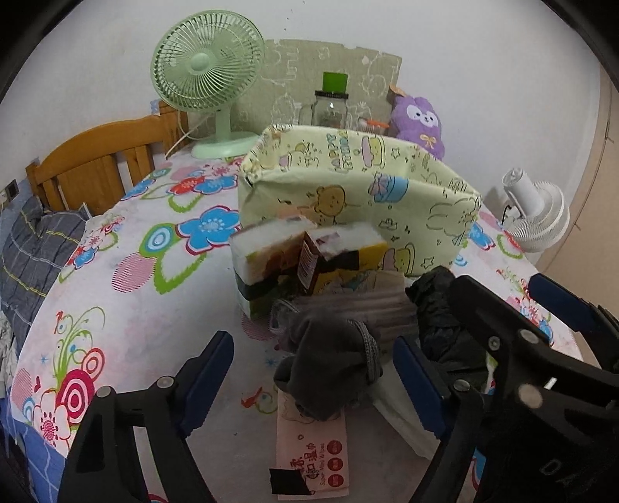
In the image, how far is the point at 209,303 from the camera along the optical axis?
18.3cm

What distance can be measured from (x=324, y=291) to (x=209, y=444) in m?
0.127

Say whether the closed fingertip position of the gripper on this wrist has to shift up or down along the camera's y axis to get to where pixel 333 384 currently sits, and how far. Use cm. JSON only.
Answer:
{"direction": "down", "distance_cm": 2.0}

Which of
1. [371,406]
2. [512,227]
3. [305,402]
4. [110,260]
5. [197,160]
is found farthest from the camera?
[512,227]

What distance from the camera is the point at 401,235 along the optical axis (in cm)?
18.0

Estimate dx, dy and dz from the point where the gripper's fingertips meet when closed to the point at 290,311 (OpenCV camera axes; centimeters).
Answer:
(-1.3, -0.9, 1.6)

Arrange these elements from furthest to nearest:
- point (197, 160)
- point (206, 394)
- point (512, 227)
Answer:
point (512, 227)
point (197, 160)
point (206, 394)

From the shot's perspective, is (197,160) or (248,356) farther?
(197,160)

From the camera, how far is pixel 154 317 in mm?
166

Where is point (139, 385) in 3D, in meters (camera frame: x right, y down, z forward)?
(-0.125, 0.083, 0.124)

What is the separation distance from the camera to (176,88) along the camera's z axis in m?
0.278

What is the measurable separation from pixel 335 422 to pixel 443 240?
0.168 metres

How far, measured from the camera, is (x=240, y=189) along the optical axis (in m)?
0.148

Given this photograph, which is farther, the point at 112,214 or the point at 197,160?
the point at 197,160

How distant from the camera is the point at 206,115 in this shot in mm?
501

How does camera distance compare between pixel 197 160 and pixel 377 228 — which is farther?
pixel 197 160

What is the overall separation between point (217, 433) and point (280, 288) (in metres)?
0.107

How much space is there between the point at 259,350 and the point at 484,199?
92.7cm

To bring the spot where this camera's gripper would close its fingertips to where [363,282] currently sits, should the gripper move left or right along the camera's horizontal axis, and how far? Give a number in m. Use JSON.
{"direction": "right", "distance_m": 0.035}

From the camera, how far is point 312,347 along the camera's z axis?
105mm

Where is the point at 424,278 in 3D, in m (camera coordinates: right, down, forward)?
(0.076, 0.006, 0.150)

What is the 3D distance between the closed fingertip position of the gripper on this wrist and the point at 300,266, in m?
0.042

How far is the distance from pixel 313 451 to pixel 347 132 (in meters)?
0.308

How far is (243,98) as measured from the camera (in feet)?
1.591

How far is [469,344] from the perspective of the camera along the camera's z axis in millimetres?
109

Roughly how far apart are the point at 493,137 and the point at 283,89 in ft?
2.220

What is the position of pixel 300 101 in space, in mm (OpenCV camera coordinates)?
(-29, -437, 502)
